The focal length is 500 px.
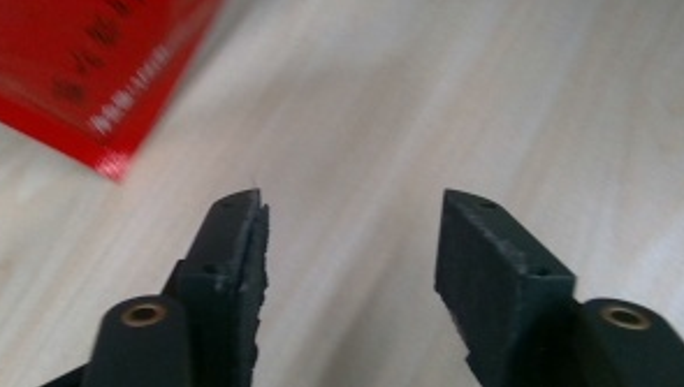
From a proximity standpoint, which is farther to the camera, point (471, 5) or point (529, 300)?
point (471, 5)

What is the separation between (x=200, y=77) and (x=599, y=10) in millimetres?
145

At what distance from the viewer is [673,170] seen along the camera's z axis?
0.519ft

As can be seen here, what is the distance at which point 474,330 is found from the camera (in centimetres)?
8.7

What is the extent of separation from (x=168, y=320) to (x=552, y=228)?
4.85 inches

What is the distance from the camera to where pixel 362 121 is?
0.564ft

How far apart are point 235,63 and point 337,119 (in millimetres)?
46

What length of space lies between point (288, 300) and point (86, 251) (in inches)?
2.75

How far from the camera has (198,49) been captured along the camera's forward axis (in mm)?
189

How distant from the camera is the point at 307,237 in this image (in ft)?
0.51

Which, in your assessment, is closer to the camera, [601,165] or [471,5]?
[601,165]

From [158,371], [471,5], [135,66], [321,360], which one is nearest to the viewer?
[158,371]

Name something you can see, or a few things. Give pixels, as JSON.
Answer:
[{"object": "packet", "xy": [77, 31]}]

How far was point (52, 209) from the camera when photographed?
0.545 feet

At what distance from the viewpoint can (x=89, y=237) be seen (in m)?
0.16

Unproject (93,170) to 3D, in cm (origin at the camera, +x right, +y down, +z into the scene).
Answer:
(-8.8, -0.8, 17.1)

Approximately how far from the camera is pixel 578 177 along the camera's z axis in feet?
0.52

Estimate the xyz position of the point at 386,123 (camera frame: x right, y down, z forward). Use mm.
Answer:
(14, -23, 171)
